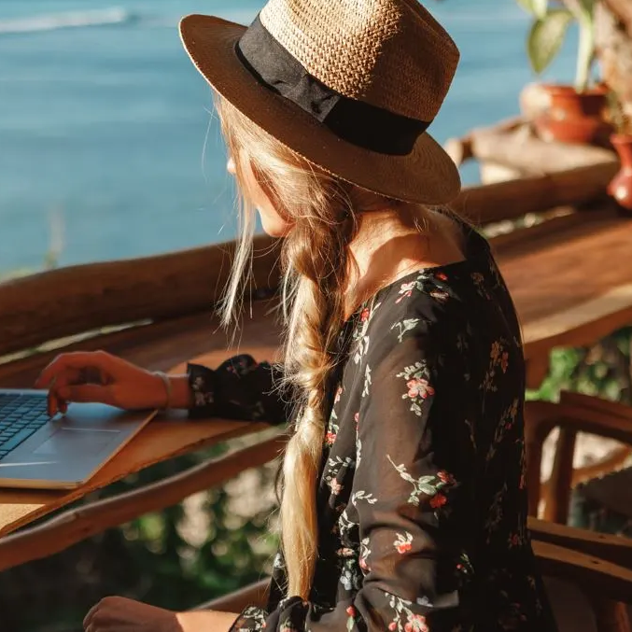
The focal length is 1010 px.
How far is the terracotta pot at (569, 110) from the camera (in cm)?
406.6
